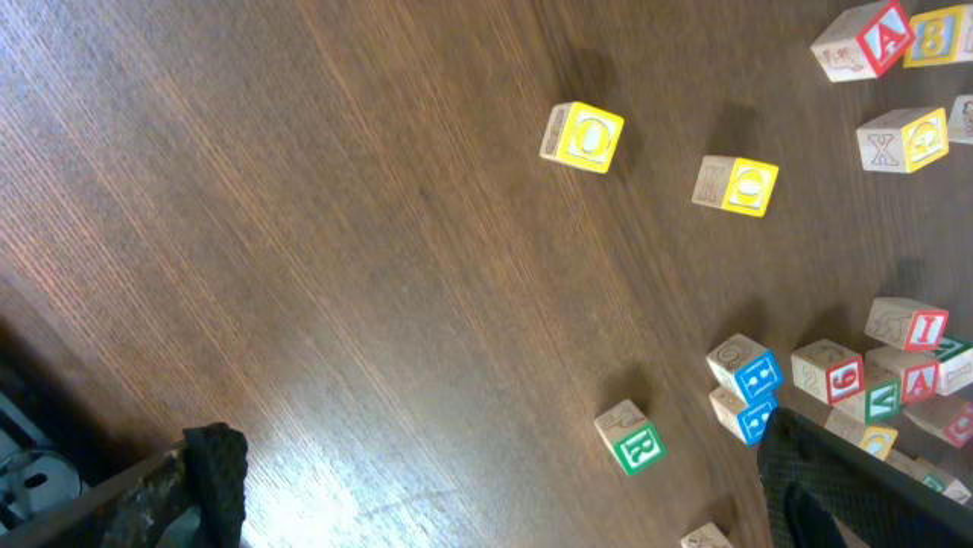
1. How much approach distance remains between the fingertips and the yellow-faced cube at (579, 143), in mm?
191mm
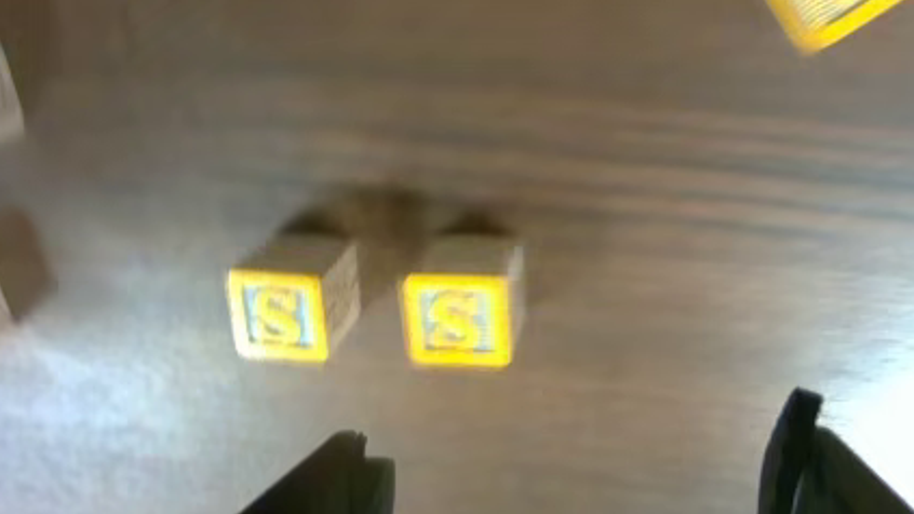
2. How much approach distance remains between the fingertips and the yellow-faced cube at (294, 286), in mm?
114mm
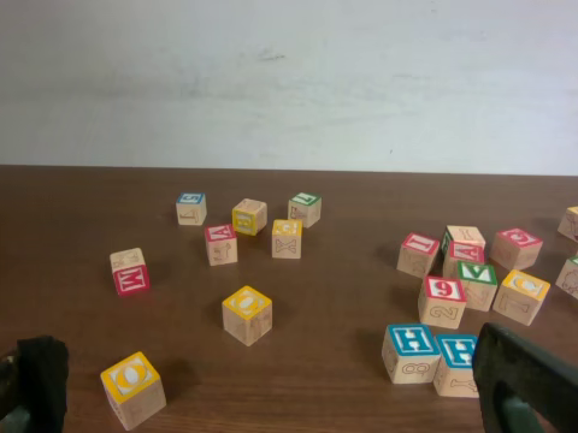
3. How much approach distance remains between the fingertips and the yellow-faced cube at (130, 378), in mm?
114mm
